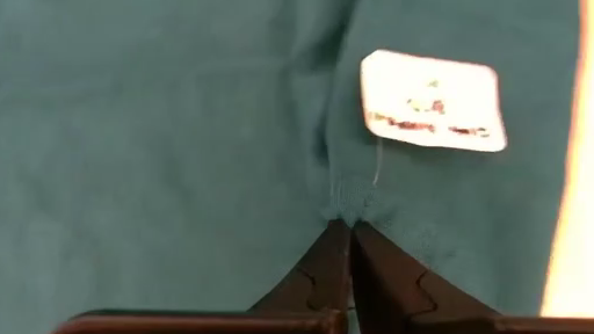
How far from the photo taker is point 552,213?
0.142 meters

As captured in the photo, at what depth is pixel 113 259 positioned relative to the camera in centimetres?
14.5

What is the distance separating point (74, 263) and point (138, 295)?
0.089ft

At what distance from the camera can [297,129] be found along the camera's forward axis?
0.146m

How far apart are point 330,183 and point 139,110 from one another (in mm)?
80

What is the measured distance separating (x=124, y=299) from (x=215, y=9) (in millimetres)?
119

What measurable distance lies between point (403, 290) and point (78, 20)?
0.158m

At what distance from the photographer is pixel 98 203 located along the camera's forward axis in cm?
14.7

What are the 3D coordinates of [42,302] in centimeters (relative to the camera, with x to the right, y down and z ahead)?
(-9.7, 5.2, 14.5)

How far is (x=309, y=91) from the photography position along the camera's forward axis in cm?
14.7

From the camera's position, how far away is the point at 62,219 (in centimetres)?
14.6

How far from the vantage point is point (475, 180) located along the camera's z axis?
5.59 inches

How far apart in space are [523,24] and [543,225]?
0.082 meters

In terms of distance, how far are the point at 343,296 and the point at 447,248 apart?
8.9cm

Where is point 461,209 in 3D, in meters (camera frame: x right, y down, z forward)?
(0.063, 0.016, 0.141)

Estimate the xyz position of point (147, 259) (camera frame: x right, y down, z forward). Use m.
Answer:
(-0.057, 0.035, 0.145)

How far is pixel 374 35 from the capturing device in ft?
0.482

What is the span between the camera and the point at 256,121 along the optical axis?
14.8 centimetres
